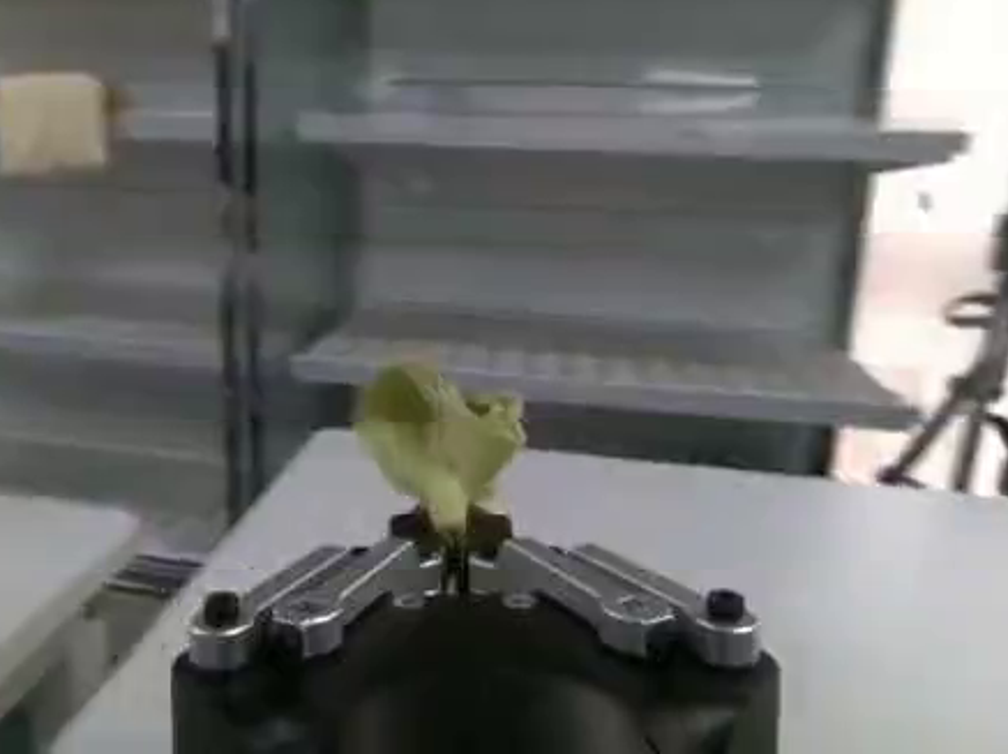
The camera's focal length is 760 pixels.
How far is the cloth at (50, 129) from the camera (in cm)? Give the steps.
Actual size ~ 14.8 cm
Edges: (50, 74), (50, 171)
Size in pixels = 171 - 74 = 97 px
Depth = focal length * actual size / size in pixels = 760 * 14.8 / 97 = 116.0 cm
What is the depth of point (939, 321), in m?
1.35
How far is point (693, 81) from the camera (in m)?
1.35
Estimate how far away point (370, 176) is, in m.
1.47
